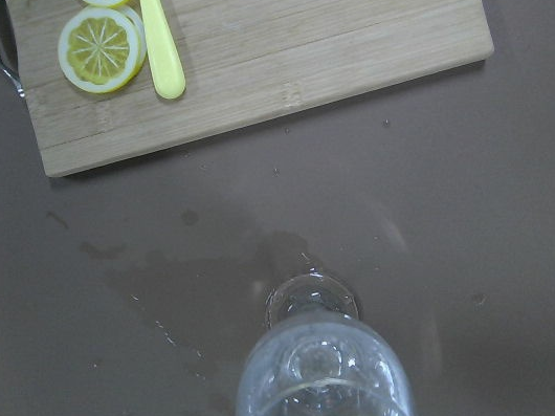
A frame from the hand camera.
**Question:** Camera distance of pixel (x=206, y=366)? [centimeters] Tell me briefly.
**Answer:** The z-distance from the camera to pixel (x=206, y=366) is 36 cm.

**Question:** How far back from the lens is pixel (x=341, y=190)? [centimeters] Tell me briefly.
**Answer:** The image puts pixel (x=341, y=190) at a depth of 36 cm.

**Question:** Estimate depth: pixel (x=27, y=350). [centimeters] Tell me briefly.
**Answer:** The camera is separated from pixel (x=27, y=350) by 37 cm.

**Question:** Give me the range from the camera to pixel (x=172, y=222). [centimeters] Tell me briefly.
**Answer:** Pixel (x=172, y=222) appears at a camera distance of 36 cm.

**Question:** Estimate the camera's range to pixel (x=365, y=60). [centimeters] Tell me briefly.
**Answer:** Measured from the camera, pixel (x=365, y=60) is 34 cm away.

**Question:** 30 cm: is pixel (x=90, y=340) farther than that from the camera?
**Answer:** yes

**Question:** Compute the depth of pixel (x=449, y=89) in camera coordinates. [centimeters] Tell me briefly.
**Answer:** The distance between the lens and pixel (x=449, y=89) is 35 cm.

